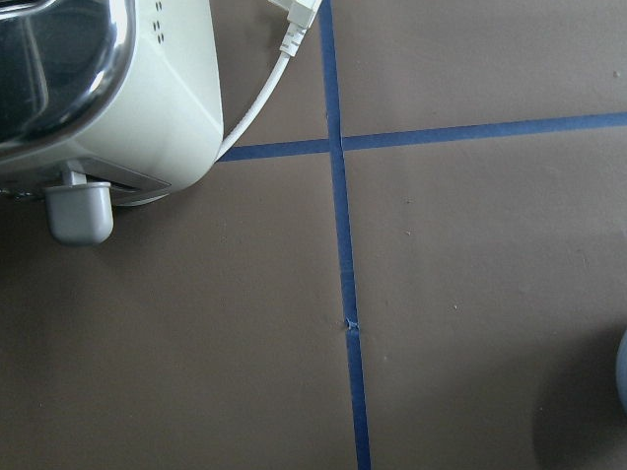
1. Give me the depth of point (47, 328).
Close to 0.337 meters.
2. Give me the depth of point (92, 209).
Close to 0.195 meters.
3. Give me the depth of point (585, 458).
Close to 0.333 meters.
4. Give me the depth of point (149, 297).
Close to 0.336 meters.
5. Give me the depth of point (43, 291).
Close to 0.337 meters.
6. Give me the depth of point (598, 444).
Close to 0.332 meters.
